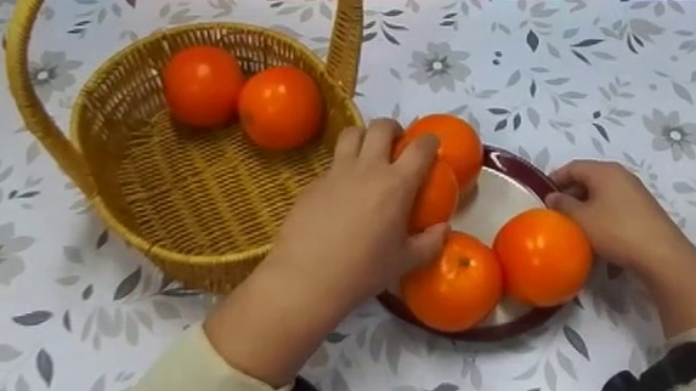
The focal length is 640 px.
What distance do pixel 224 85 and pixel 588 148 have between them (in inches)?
14.34

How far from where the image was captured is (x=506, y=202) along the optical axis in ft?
1.945

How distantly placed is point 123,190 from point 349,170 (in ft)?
0.909

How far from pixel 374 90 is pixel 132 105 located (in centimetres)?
24.6

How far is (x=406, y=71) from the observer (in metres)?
0.704

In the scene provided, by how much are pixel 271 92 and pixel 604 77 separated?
37.3cm

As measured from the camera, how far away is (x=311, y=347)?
1.236 ft

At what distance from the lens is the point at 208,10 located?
767mm

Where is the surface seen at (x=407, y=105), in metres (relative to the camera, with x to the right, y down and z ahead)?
(0.063, -0.095, 0.676)

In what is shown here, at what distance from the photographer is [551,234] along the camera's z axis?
491mm

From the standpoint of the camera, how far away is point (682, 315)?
1.461ft

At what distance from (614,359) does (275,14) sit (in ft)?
1.724

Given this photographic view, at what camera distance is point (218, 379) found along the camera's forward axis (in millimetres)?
351

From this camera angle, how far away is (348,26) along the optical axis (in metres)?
0.524

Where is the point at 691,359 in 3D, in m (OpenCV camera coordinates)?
(0.238, 0.113, 0.434)

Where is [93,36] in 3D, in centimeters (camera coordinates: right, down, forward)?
(-29.0, -18.2, 74.3)

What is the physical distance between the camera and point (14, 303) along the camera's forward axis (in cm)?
54.2
